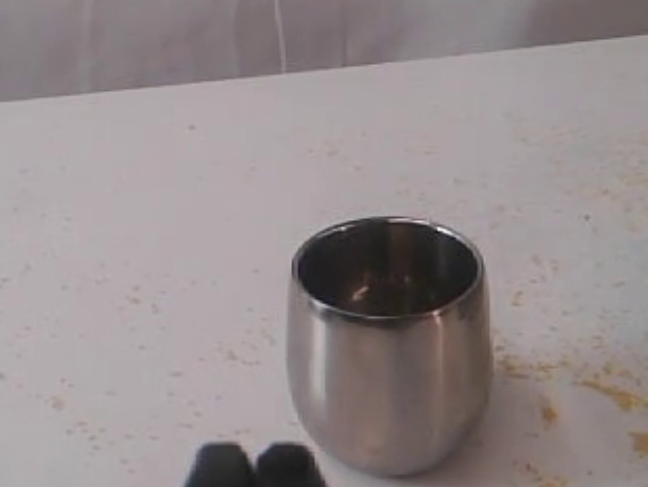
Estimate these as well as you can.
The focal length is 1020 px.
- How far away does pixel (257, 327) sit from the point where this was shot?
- 455 millimetres
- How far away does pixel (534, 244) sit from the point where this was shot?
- 511 millimetres
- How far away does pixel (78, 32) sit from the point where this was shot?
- 772 millimetres
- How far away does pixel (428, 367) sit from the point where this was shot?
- 343 millimetres
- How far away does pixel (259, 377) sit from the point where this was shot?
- 423 millimetres
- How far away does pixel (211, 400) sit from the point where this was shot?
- 412 millimetres
